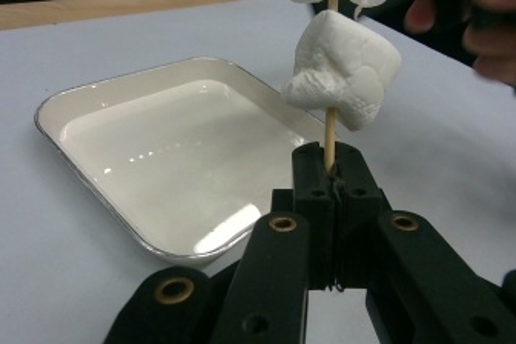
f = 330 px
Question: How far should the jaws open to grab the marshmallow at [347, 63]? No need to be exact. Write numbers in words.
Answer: three centimetres

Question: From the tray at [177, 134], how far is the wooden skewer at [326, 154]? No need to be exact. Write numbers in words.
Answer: sixteen centimetres

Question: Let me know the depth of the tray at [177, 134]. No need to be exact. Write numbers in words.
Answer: twenty-three centimetres

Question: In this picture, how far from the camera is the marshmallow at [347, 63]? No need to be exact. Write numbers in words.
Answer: ten centimetres

